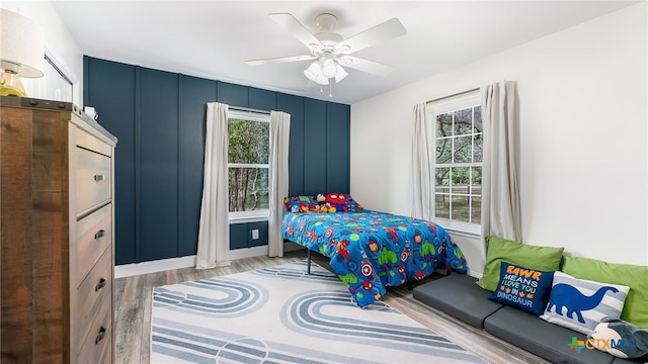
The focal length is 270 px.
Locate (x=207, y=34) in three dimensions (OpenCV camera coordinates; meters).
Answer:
(-1.08, -1.37, 2.55)

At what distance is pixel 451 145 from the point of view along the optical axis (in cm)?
352

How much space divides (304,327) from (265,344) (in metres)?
0.34

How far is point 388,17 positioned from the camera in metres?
2.23

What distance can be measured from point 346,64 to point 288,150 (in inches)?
80.9

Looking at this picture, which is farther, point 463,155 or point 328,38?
point 463,155

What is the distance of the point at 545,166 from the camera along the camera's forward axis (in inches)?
102

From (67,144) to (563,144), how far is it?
334 centimetres

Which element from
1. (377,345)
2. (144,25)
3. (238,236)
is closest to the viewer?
(377,345)

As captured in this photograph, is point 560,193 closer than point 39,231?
No

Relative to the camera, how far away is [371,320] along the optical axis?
234 cm

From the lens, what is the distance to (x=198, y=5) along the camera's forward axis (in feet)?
6.90

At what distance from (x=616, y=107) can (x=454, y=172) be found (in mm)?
1536

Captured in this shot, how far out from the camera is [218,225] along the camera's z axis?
144 inches

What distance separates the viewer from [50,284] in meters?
0.72

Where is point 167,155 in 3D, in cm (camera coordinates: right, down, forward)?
(-198, -34, 347)

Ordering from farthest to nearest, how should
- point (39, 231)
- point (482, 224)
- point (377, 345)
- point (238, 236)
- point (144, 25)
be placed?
point (238, 236) → point (482, 224) → point (144, 25) → point (377, 345) → point (39, 231)

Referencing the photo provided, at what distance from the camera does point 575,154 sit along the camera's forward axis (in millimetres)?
2402

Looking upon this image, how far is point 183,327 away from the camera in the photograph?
2.20m

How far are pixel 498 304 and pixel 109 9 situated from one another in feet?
13.1

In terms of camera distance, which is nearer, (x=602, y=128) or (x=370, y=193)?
(x=602, y=128)

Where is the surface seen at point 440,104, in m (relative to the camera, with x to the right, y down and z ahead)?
(1.51, -1.00, 3.55)

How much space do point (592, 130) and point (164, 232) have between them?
4.54m
